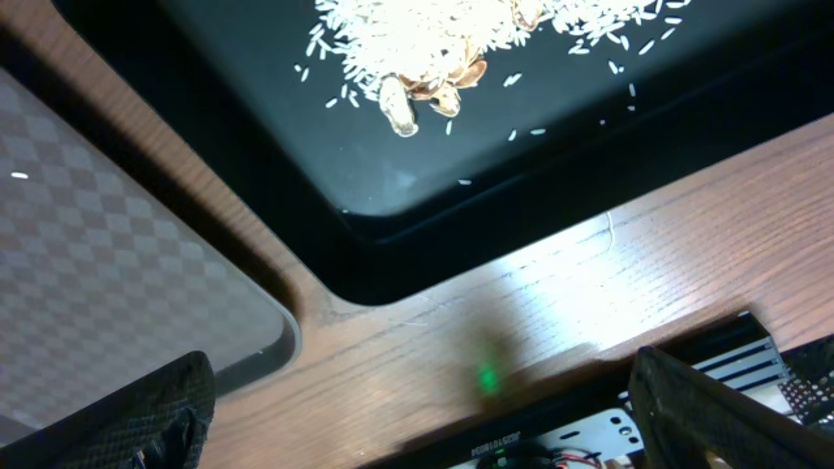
required end effector move to reach the black tray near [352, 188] = 3.2 cm to the left, 0.2 cm up, 13.5 cm forward
